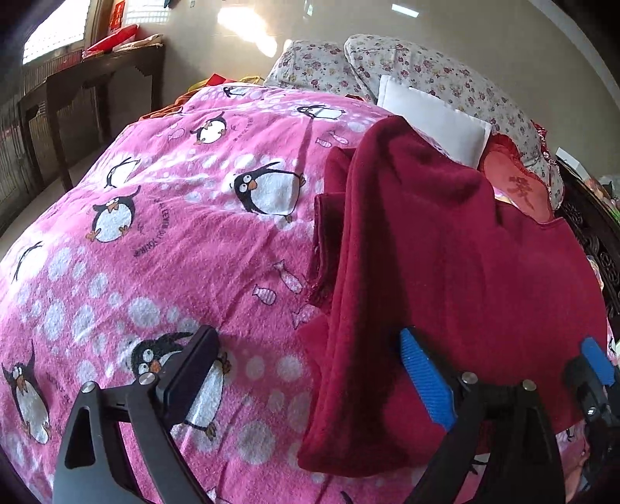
Query: For my depth test, please say which of the surface at column 405, row 145 and the pink blanket seen at column 155, row 240 is the farther object. Tell me briefly.
Result: The surface at column 405, row 145 lies farther out.
Query: Let me know the depth of the surface at column 242, row 144. Tell me briefly.
Result: That's 17.9 centimetres.
Query: Compare the surface at column 231, row 185 with the surface at column 338, row 71: which one is closer to the camera? Tell me briefly.
Result: I'd say the surface at column 231, row 185.
Query: distance camera the surface at column 354, row 425
Tell me briefly.
Result: I'd say 8.3 centimetres.
